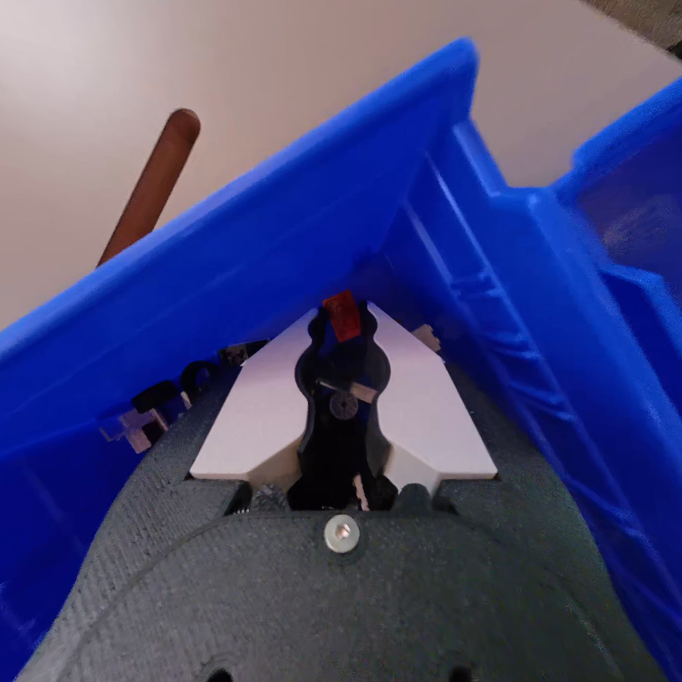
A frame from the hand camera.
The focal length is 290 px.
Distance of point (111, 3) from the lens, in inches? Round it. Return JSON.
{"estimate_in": 6}
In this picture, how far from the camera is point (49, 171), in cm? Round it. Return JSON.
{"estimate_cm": 17}
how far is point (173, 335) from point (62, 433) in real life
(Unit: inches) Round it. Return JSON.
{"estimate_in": 4}
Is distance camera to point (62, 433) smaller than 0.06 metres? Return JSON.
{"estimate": false}
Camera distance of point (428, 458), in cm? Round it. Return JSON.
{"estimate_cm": 7}
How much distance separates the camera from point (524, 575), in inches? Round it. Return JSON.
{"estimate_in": 2}
